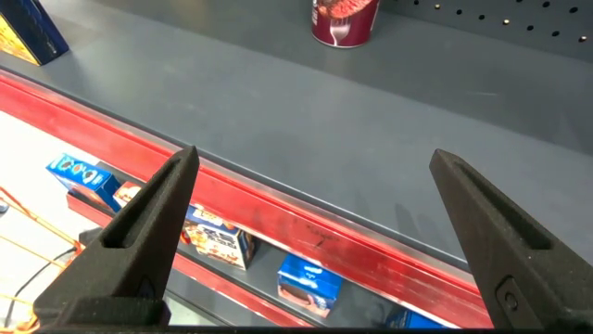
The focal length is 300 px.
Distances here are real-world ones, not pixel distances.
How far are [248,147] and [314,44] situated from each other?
173mm

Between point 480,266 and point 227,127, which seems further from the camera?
point 227,127

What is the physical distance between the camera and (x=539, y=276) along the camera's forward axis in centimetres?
6.9

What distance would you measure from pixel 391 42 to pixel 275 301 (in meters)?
0.45

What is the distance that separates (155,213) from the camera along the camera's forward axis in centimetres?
8.6

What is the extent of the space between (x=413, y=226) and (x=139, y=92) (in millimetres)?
292

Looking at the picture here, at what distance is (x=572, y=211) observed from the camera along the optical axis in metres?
0.24

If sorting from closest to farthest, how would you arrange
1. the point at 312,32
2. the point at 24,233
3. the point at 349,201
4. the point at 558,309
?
1. the point at 558,309
2. the point at 349,201
3. the point at 312,32
4. the point at 24,233

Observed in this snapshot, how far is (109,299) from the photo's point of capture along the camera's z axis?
0.198 ft

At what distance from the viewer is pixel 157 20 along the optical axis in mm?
390

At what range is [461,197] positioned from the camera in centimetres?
10.2

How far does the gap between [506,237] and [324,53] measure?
31.7cm

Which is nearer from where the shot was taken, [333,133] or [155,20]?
[333,133]

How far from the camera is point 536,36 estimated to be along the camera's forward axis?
0.38 m

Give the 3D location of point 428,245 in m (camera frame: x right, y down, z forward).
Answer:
(0.099, 0.057, 0.222)

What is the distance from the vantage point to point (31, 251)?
3.734 feet

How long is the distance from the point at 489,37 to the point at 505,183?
0.24 metres

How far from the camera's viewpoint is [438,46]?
0.37 metres

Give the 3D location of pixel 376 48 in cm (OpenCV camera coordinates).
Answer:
(9.9, -14.4, 36.3)

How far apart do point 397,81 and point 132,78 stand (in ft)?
0.94

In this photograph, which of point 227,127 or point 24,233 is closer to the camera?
point 227,127

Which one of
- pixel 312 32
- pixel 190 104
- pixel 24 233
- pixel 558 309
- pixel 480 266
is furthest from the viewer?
pixel 24 233

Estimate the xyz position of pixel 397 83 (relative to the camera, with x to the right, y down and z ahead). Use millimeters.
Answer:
(112, -91, 326)
